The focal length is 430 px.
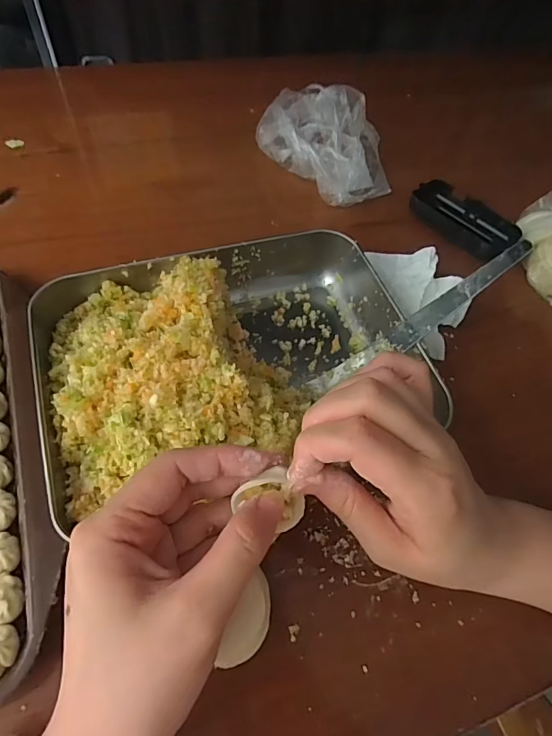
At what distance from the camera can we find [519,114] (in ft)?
3.774

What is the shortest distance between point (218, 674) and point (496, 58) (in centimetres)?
142.2

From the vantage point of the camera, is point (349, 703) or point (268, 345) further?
point (268, 345)

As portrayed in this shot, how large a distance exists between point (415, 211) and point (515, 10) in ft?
3.207

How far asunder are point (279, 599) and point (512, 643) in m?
0.143

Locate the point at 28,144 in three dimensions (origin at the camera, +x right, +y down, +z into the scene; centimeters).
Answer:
(-26.7, -24.1, 46.1)

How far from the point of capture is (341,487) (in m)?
0.204

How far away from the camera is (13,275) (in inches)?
13.21

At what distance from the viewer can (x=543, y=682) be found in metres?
0.250

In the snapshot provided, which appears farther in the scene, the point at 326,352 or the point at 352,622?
the point at 326,352

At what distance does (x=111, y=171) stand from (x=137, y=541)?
16.14 inches

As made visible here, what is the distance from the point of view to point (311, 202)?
46.2 centimetres

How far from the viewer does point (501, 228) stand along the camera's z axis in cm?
43.8

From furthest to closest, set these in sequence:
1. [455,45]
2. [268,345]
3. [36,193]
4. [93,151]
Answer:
[455,45] > [93,151] > [36,193] > [268,345]

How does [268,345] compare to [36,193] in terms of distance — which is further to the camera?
[36,193]

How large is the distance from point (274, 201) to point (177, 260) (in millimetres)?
180

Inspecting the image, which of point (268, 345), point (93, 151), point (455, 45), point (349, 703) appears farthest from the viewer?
point (455, 45)

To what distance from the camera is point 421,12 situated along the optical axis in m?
0.750

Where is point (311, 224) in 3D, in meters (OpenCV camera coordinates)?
(0.037, -0.151, 0.449)

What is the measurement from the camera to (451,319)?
14.53 inches

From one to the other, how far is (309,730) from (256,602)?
0.246ft

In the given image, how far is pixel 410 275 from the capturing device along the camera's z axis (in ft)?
1.223

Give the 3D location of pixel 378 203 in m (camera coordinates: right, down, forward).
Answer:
(0.111, -0.179, 0.465)
